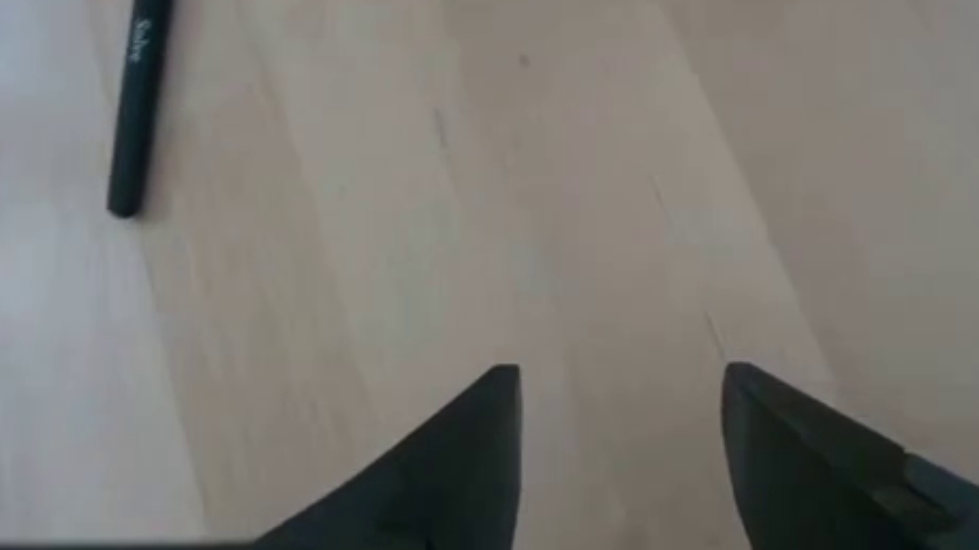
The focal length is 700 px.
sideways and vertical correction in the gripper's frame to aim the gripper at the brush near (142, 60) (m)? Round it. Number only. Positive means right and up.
[-0.12, 0.05]
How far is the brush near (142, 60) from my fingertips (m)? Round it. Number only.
0.16
